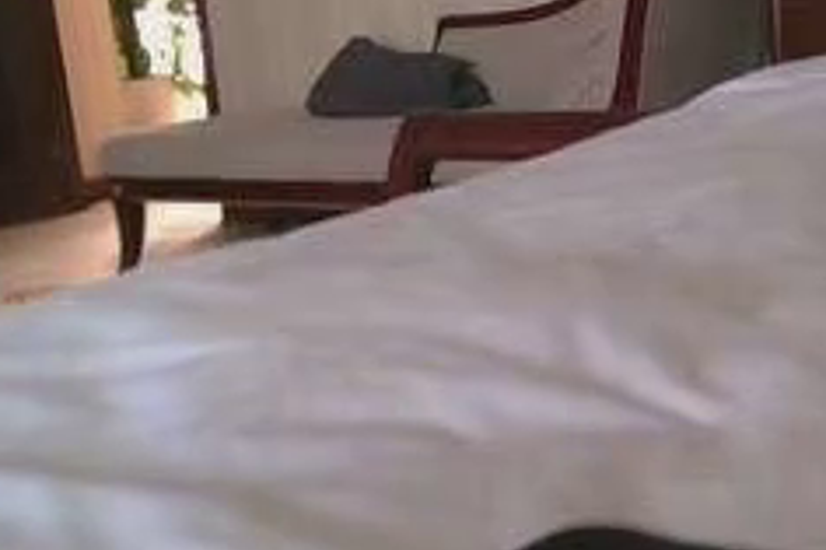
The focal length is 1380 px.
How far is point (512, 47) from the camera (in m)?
3.791
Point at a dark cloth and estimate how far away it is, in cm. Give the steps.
Pixel: (369, 78)
Edges: (320, 77), (477, 77)
Size in the image = 477 - 320 = 157 px
True size ≈ 43.1 cm
Distance = focal length * true size / size in the image = 1380 * 43.1 / 157 = 378.8 cm
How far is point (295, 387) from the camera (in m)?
0.480
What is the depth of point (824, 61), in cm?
149.2
